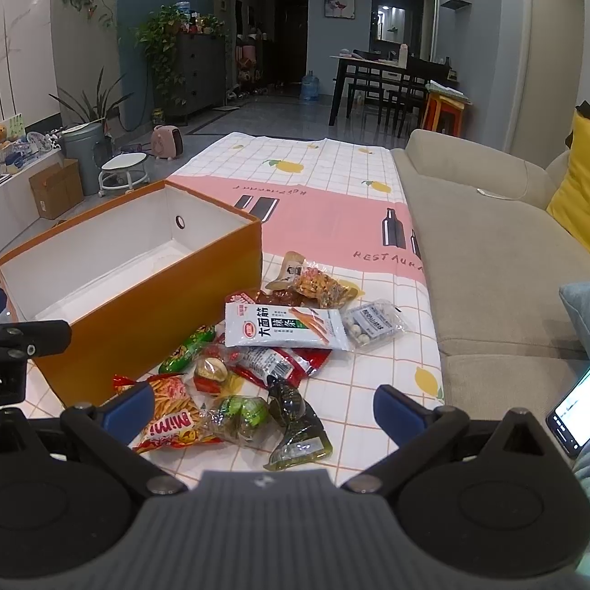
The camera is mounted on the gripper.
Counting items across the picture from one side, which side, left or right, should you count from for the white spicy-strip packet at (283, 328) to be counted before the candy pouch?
left
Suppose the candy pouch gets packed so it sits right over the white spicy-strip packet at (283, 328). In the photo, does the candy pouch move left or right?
left
